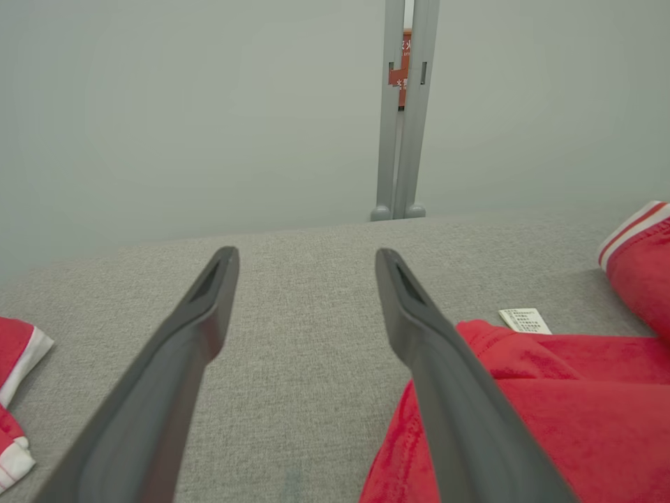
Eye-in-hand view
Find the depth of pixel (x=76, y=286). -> From the viewpoint of this photo, pixel (x=76, y=286) is 28.7cm away.
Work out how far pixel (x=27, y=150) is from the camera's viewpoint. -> The estimated depth of pixel (x=27, y=150) from the camera is 52.6cm.
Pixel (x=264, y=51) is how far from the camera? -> From the lens, pixel (x=264, y=51) is about 51.6cm away.
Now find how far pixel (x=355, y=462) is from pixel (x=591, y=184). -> Measured in 3D, the distance from pixel (x=591, y=184) to pixel (x=355, y=462) is 79.4cm.
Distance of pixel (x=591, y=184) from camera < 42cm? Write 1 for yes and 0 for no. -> 0
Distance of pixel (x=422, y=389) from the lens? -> From the look of it, pixel (x=422, y=389) is 7.7cm from the camera.
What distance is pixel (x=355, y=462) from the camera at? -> The distance between the lens and pixel (x=355, y=462) is 16.8cm.
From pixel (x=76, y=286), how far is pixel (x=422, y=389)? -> The distance separating pixel (x=76, y=286) and pixel (x=422, y=389) is roughly 33.2cm.
